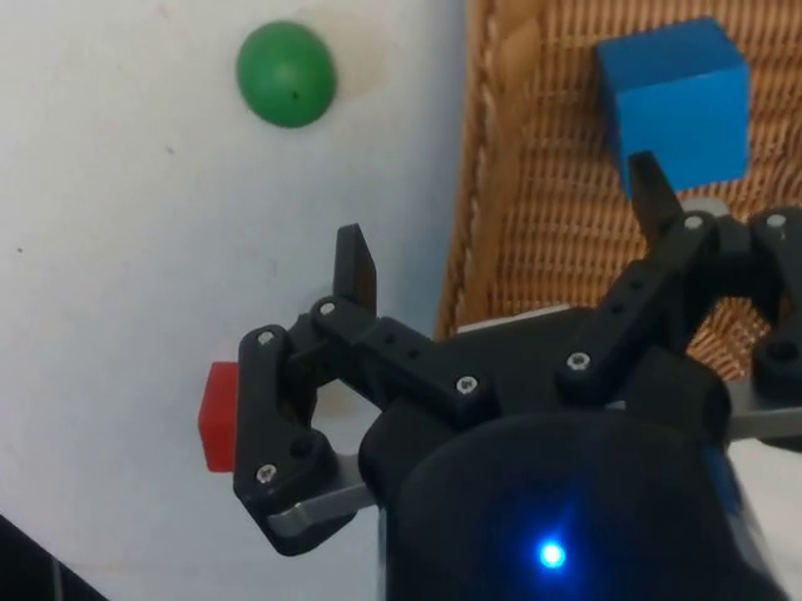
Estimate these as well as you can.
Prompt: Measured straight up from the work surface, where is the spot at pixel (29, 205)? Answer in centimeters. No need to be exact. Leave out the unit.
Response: 0

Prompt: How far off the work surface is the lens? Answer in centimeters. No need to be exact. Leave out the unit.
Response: 34

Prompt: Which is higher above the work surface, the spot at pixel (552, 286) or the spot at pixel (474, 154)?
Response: spot at pixel (474, 154)

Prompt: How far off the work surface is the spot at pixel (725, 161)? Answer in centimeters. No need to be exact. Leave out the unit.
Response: 7

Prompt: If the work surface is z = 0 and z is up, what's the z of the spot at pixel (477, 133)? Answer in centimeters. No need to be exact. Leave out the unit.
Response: 6

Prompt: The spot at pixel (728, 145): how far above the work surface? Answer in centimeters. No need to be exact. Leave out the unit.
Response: 7

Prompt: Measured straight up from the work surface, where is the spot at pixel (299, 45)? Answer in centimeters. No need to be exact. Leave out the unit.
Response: 3

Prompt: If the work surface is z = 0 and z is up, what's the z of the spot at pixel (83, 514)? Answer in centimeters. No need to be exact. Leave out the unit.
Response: 0

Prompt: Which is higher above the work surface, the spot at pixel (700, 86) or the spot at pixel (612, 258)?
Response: spot at pixel (700, 86)

